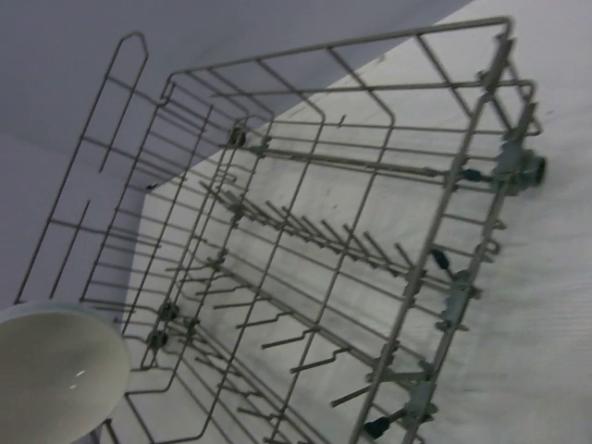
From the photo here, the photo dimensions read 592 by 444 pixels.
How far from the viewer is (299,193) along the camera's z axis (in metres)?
0.400

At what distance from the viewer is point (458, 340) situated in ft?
0.787

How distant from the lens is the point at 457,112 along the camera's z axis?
1.004ft

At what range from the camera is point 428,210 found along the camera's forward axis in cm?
29.2

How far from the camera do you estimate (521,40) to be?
278mm

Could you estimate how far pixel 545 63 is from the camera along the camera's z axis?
0.861 ft
